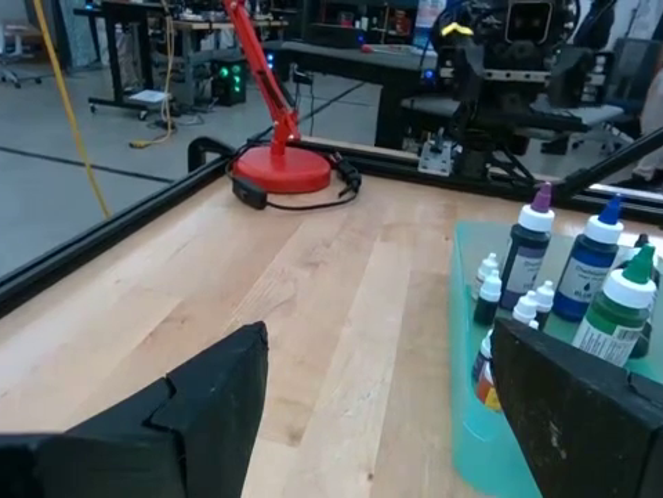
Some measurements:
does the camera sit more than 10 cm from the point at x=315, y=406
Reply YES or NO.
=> YES.
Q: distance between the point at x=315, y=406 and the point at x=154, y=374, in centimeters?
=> 11.2
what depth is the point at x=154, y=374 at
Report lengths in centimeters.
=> 30.1
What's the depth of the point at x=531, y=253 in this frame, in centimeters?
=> 36.8
